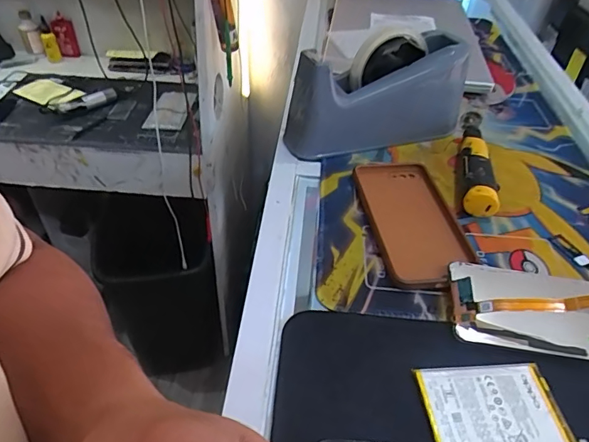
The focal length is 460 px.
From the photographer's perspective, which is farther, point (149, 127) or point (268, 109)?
point (268, 109)

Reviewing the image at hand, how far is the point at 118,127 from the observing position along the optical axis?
1052 mm

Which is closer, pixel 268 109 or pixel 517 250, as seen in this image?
pixel 517 250

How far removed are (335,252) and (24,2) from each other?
47.91 inches

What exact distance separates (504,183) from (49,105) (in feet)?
3.223

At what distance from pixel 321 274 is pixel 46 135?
0.874 metres

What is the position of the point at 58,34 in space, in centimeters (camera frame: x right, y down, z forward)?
(-61.9, -48.9, 121.5)

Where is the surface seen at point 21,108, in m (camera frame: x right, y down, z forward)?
(-0.644, -0.264, 1.095)

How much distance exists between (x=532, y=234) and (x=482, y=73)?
0.945 feet

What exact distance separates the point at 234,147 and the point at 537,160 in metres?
0.881

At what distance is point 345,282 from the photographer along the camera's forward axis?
37.0 cm

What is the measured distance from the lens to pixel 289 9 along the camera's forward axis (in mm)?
1156

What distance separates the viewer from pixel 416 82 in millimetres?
487

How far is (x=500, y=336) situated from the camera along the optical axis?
327 mm

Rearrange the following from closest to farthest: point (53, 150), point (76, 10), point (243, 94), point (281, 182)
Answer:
point (281, 182) → point (53, 150) → point (76, 10) → point (243, 94)

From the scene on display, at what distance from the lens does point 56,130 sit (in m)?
1.023

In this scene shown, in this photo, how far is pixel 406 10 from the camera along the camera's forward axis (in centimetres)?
77.6

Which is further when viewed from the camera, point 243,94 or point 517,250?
point 243,94

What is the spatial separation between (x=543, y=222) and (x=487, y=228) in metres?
0.053

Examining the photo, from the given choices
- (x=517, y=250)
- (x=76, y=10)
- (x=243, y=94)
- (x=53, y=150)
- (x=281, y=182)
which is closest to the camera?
(x=517, y=250)

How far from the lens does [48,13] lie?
119.6 centimetres

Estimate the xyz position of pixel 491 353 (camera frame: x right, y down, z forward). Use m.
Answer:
(0.137, 0.093, 0.324)

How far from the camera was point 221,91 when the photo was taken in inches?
40.38
